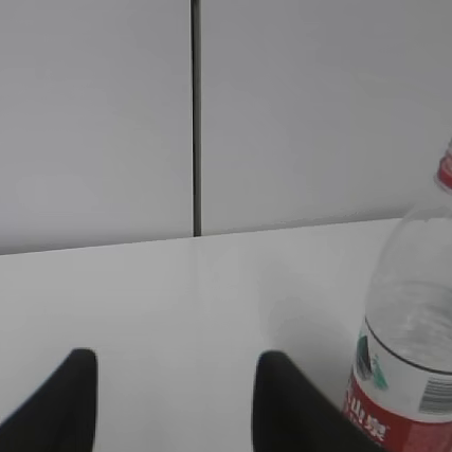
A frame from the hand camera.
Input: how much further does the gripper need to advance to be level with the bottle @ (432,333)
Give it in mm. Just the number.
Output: 99
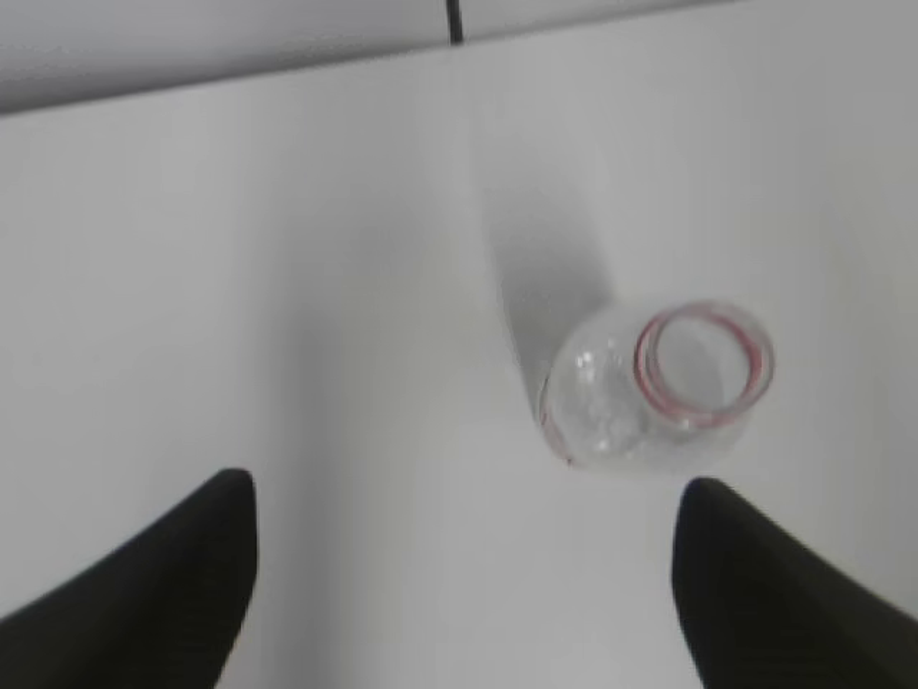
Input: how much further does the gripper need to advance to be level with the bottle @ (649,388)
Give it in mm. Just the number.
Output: 244
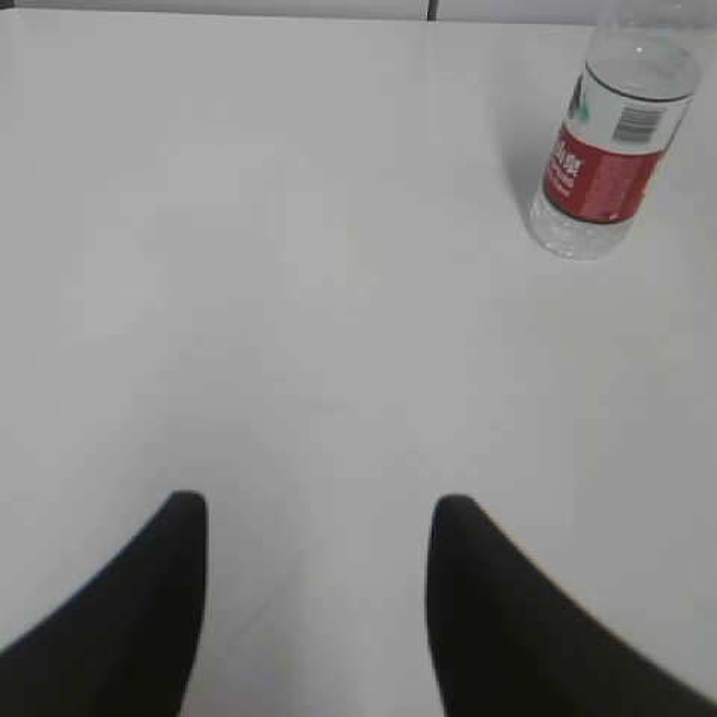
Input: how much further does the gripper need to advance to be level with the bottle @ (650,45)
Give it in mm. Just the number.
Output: 291
